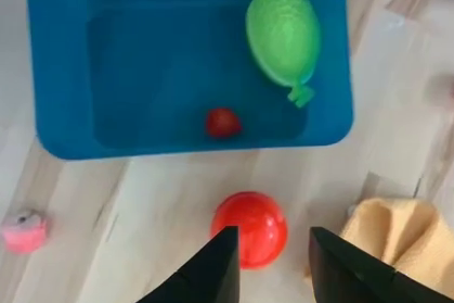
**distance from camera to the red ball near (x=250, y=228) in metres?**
0.237 m

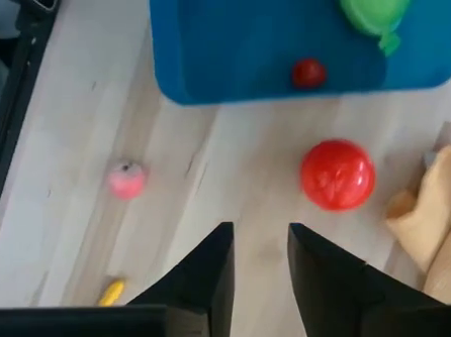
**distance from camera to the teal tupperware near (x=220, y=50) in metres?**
0.256 m

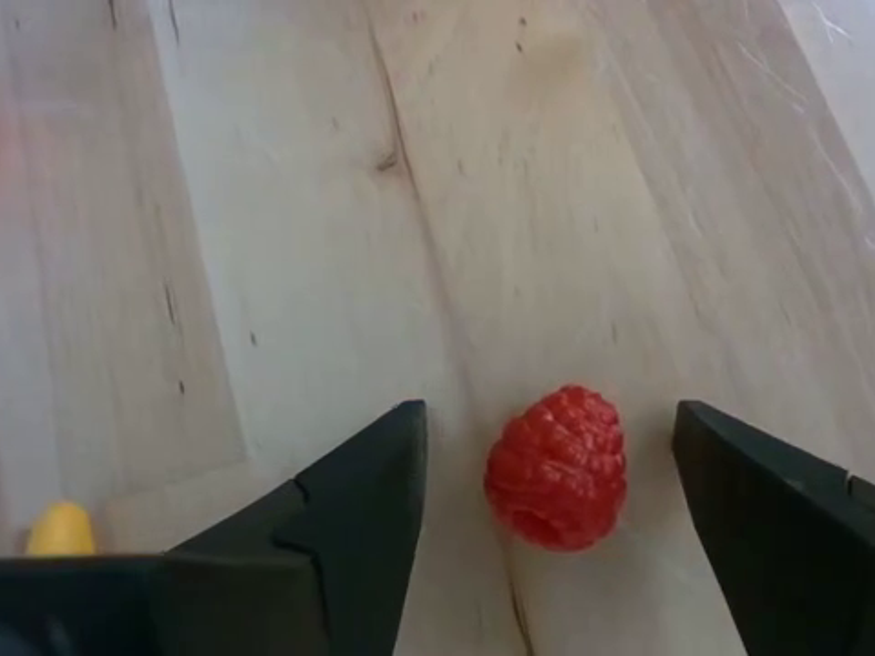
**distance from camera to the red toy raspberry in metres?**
0.097 m

